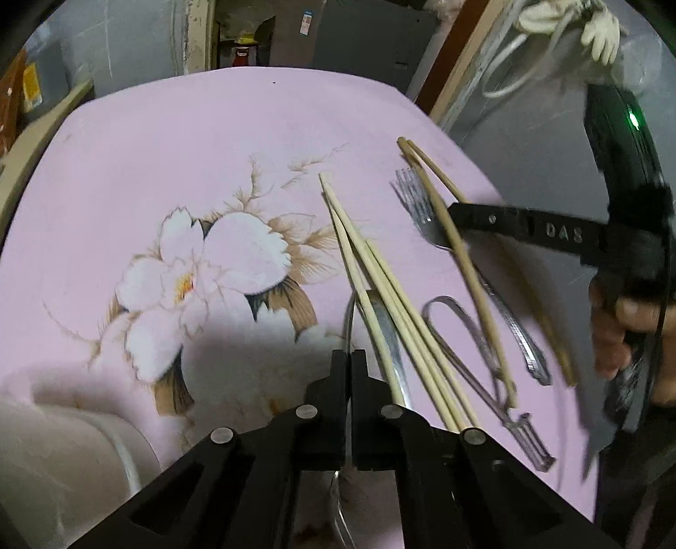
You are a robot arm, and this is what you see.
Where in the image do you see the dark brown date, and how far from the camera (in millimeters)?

Not in the image.

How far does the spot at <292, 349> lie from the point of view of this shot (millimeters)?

120 mm.

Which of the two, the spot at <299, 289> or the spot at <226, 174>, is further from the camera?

The spot at <226, 174>.

